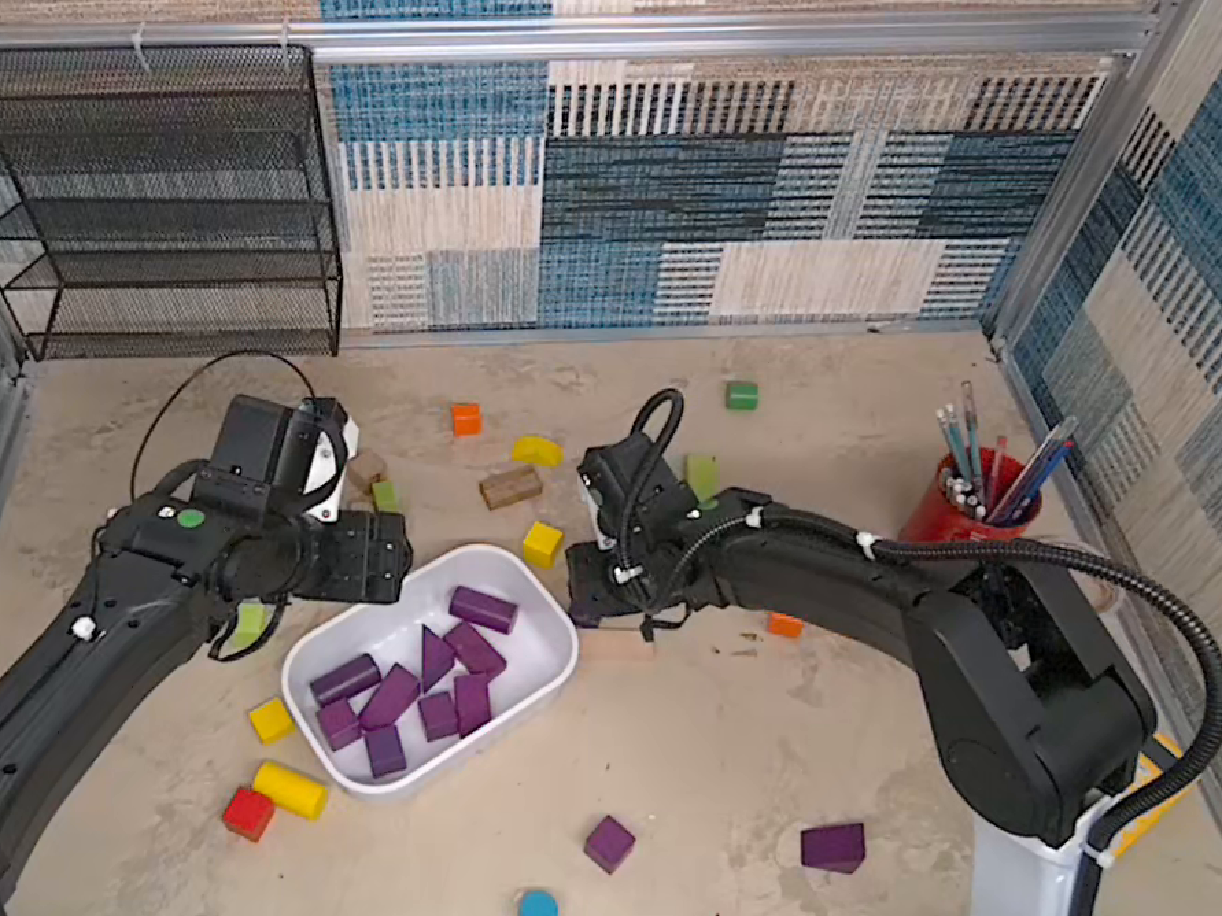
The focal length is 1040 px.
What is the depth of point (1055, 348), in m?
1.176
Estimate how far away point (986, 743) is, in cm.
51.8
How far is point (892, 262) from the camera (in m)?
1.209
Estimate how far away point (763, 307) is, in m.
1.262
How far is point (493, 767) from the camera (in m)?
0.906
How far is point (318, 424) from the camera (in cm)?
67.6
